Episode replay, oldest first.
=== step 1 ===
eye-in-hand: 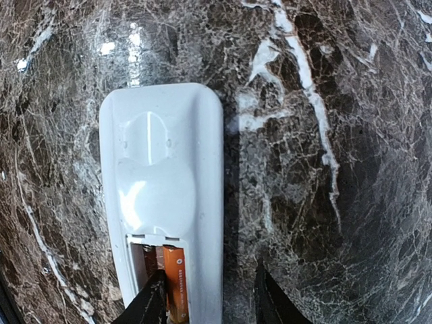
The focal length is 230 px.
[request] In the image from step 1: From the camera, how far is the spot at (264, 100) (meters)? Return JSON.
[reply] {"answer_m": 0.091}
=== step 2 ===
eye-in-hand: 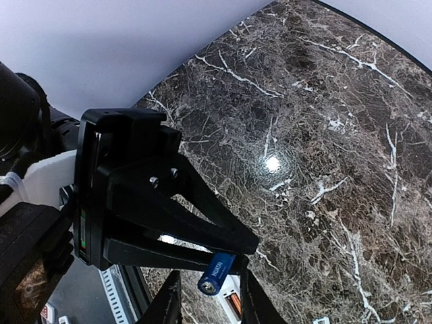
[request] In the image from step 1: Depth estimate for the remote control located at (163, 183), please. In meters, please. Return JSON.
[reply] {"answer_m": 0.078}
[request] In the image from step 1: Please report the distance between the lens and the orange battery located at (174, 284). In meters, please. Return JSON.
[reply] {"answer_m": 0.085}
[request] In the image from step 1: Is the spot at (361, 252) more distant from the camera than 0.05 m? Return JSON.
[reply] {"answer": true}
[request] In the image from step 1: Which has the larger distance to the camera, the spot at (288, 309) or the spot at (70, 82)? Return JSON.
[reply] {"answer": "spot at (70, 82)"}
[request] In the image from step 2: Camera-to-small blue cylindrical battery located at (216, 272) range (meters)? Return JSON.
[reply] {"answer_m": 0.094}
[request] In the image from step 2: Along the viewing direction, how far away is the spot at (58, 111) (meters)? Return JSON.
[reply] {"answer_m": 0.159}
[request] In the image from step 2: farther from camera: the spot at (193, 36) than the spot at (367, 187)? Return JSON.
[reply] {"answer": true}
